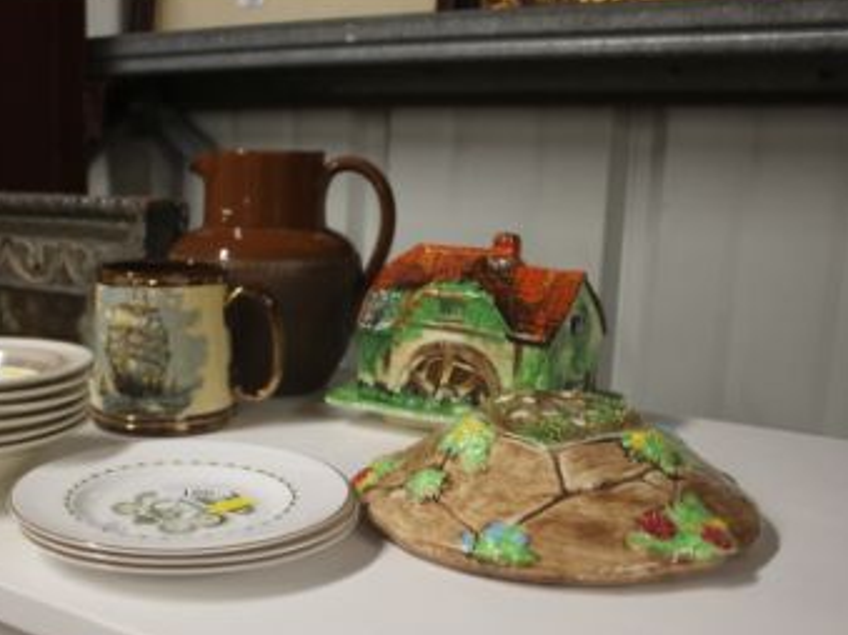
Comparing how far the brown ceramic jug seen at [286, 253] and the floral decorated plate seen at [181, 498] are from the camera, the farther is the brown ceramic jug.
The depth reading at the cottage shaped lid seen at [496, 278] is 95 cm.
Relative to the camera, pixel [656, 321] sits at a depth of 118 cm.
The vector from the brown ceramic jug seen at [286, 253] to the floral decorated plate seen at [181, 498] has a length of 27 cm.
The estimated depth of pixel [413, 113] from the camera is 126 cm.
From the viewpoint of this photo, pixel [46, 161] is 135 cm away.
